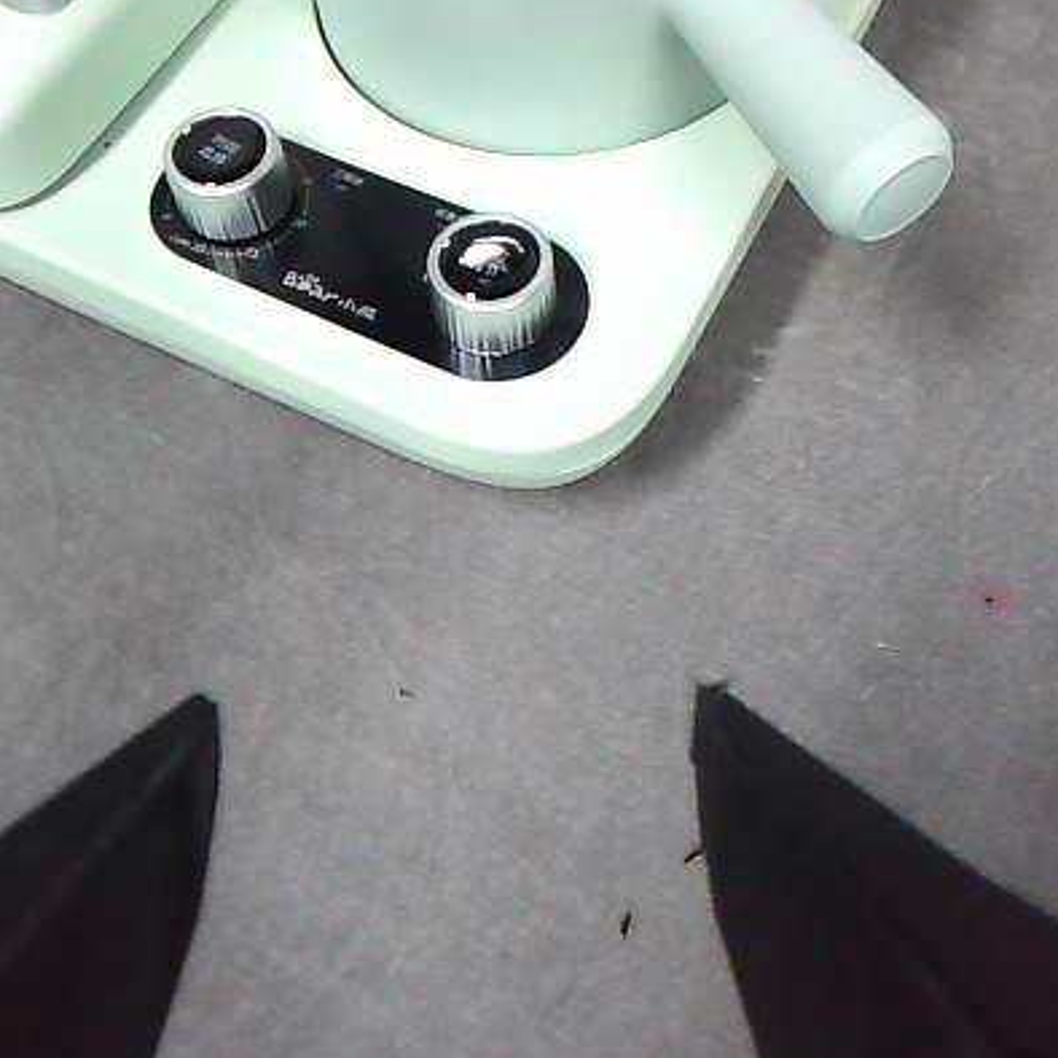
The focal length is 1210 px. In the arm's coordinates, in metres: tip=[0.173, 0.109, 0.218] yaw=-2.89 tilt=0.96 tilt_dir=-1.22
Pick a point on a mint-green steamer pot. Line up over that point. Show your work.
Mint-green steamer pot: pixel (524, 4)
Where the gripper would land: (560, 1028)
Offset right in the picture ≈ 0.007 m (measured in the arm's xy plane; from this camera angle, the point appears left of the landing spot)
Offset up in the picture ≈ 0.218 m
Picture right, in the arm's axes = (cos(yaw), sin(yaw)) = (cos(-2.89), sin(-2.89)) = (-0.969, -0.249)
Picture up, in the arm's axes = (-sin(yaw), cos(yaw)) = (0.249, -0.969)
Move = offset right * picture right + offset up * picture up = 0.007 * (-0.969, -0.249) + 0.218 * (0.249, -0.969) = (0.047, -0.213) m
New position = tip + move = (0.173, 0.109) + (0.047, -0.213) = (0.220, -0.104) m
Distance to move = sqrt(0.047^2 + (-0.213)^2) = 0.218 m
Lined up before the move (within 0.02 m)? 0.218 >= 0.02, so no
